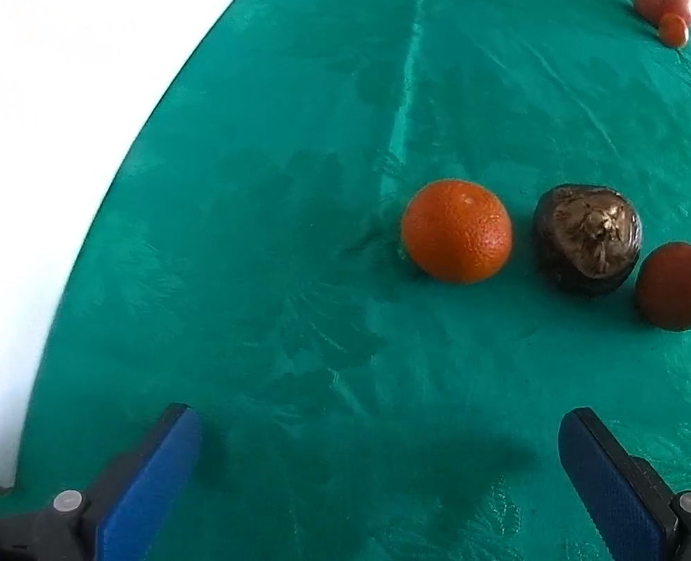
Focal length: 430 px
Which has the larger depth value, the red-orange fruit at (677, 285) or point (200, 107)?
point (200, 107)
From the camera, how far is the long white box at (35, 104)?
10.5 centimetres
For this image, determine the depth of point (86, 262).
14.5 centimetres
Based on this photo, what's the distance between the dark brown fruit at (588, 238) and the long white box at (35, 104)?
18.3 centimetres
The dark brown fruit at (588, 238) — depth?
11.9 centimetres
